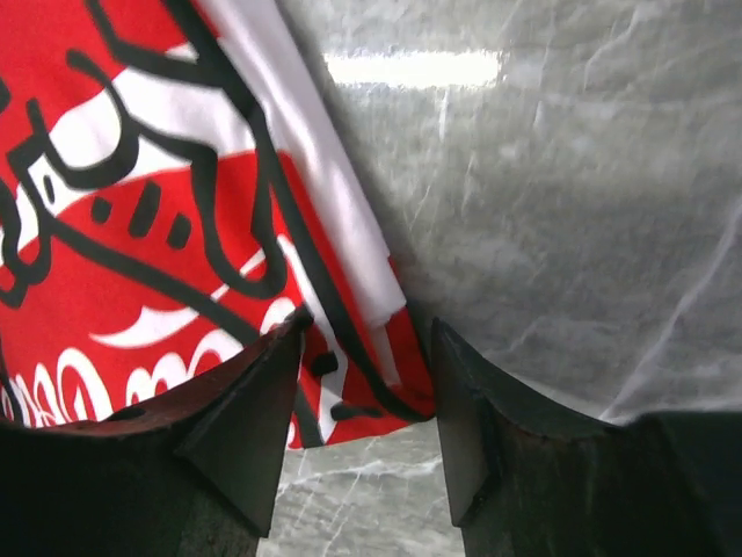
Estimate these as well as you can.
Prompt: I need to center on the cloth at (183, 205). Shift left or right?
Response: left

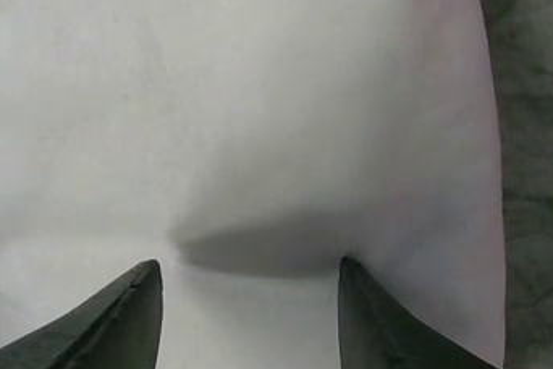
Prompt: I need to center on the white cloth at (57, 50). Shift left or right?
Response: left

